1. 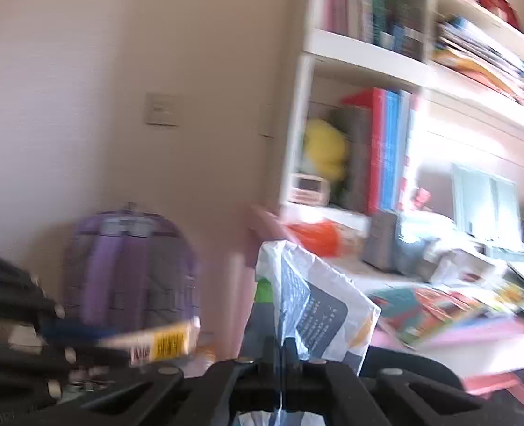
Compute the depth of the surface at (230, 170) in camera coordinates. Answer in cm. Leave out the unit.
90.1
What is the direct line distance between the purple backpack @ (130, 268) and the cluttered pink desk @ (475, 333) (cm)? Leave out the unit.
71.7
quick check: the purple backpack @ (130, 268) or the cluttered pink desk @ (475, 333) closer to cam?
cluttered pink desk
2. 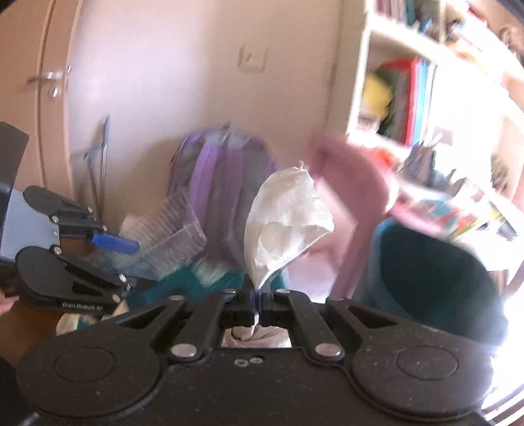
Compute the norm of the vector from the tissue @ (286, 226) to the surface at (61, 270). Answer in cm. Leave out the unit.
17.8
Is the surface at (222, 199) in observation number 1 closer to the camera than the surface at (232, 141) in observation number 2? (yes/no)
No.
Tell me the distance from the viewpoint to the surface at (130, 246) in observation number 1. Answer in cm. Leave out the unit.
77.8
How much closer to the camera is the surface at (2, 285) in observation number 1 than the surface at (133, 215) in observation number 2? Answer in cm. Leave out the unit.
74.0
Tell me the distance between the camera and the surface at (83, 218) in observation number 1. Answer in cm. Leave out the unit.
84.9
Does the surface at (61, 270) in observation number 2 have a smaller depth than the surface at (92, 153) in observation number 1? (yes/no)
Yes.
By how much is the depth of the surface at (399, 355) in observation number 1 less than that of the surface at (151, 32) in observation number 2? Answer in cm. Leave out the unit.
25.9
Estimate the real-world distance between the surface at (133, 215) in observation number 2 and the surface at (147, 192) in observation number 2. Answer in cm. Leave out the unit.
12.0
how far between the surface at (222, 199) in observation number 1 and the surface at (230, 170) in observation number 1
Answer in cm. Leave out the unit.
7.9
